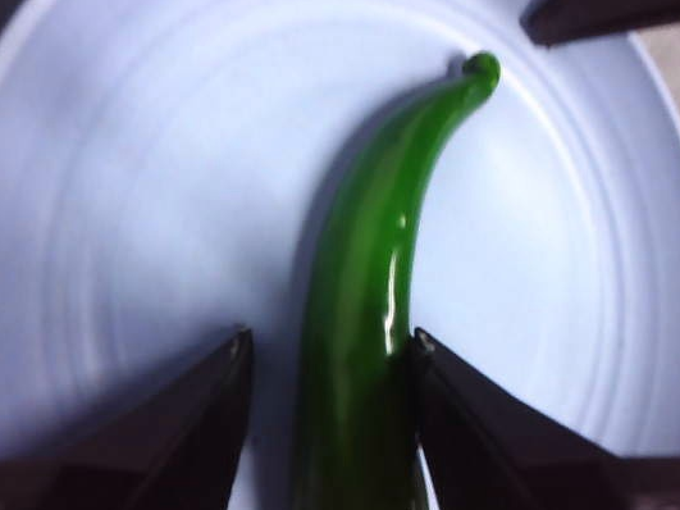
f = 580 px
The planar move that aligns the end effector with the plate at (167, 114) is 0.037 m to the left and 0.050 m up.
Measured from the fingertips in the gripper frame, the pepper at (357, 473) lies 0.005 m to the right, 0.014 m down and 0.024 m back.
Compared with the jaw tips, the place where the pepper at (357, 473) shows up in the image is lower.
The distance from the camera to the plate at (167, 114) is 0.131 m.
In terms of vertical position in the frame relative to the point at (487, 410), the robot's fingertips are further up.
